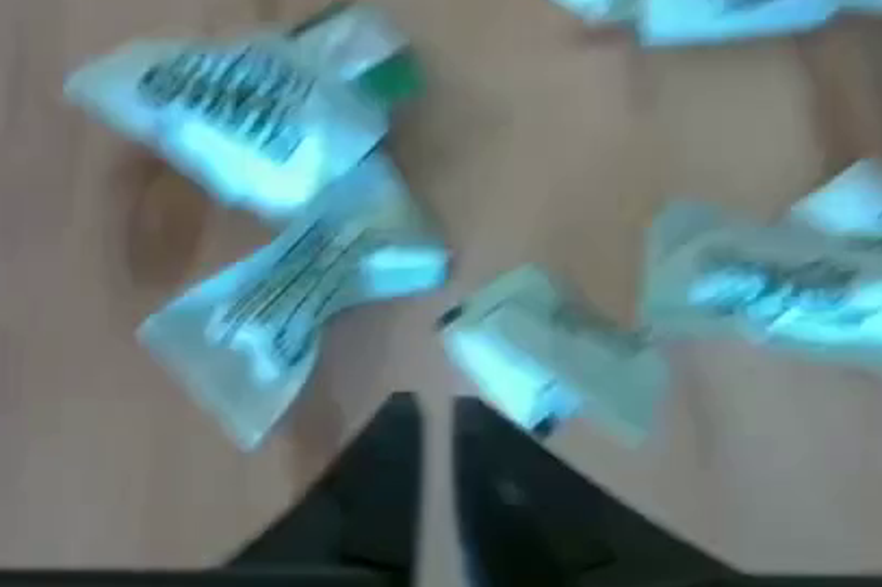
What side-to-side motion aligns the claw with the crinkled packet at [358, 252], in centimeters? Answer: Left by 1.5 centimeters.
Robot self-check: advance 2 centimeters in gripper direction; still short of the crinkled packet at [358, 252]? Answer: Yes.
